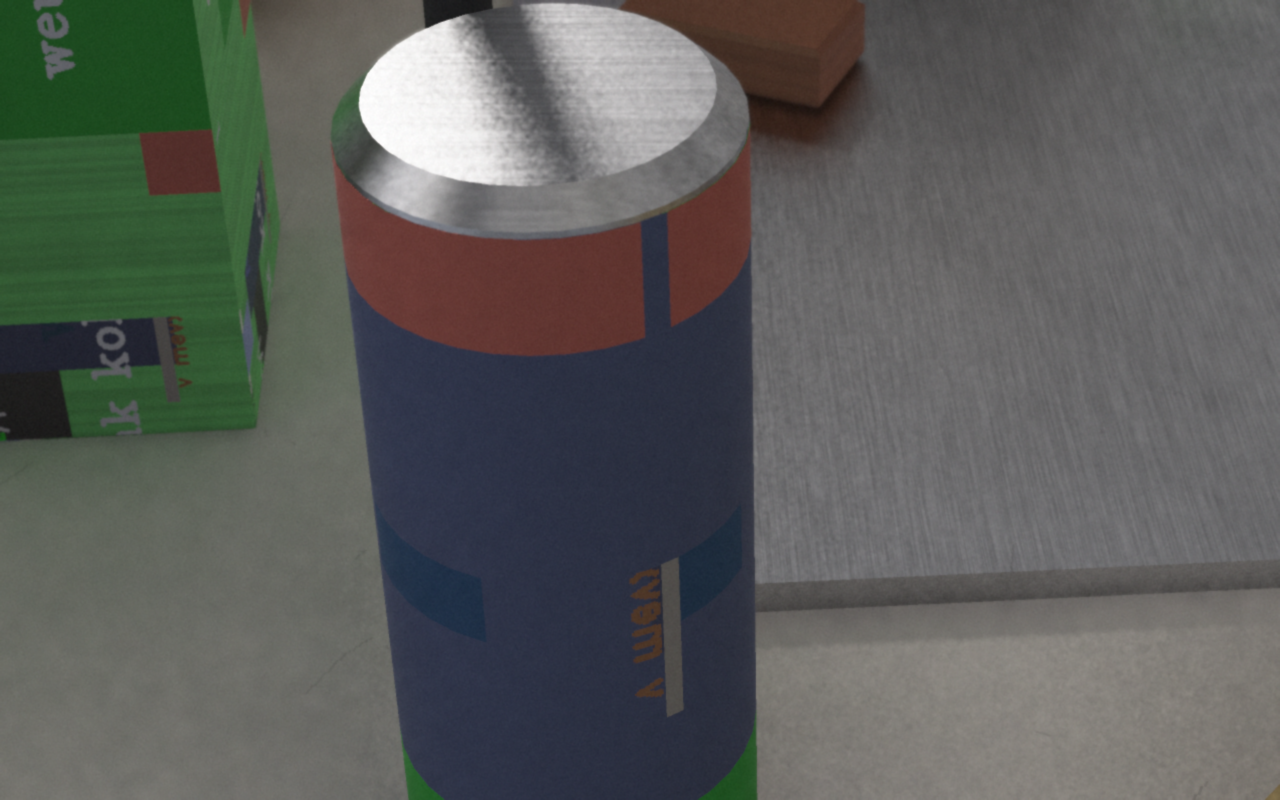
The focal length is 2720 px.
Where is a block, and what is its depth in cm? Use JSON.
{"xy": [770, 40], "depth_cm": 57.9}
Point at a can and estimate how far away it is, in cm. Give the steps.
Position in the image: (558, 402)
Endpoints: (362, 404), (752, 400)
Size in the image = sqrt((752 - 362)^2 + (404 - 400)^2) = 390 px
Physical size ≈ 5.2 cm
Depth = focal length * physical size / size in the image = 2720 * 5.2 / 390 = 36.3 cm
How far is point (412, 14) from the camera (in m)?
0.636
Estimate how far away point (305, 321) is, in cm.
53.7
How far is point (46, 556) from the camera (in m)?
0.482
